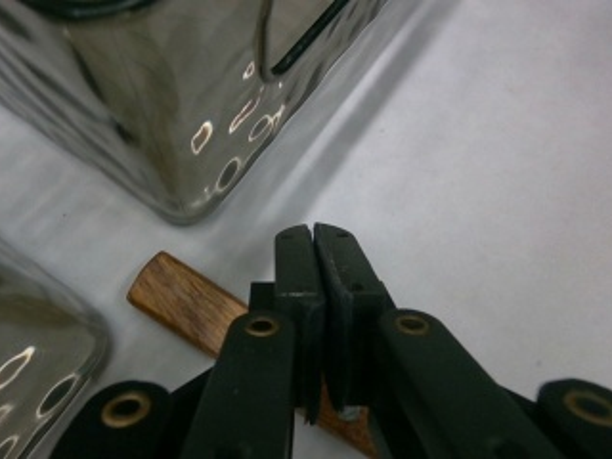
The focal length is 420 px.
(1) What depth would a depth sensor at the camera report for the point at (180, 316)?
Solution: 10.1 centimetres, roughly.
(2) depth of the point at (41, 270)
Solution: I'd say 10.8 centimetres.
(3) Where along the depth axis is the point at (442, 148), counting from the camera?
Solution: Its depth is about 13.9 centimetres.
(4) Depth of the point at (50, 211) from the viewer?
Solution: 11.7 centimetres.
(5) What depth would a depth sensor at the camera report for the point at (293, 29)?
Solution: Estimated at 9.8 centimetres.
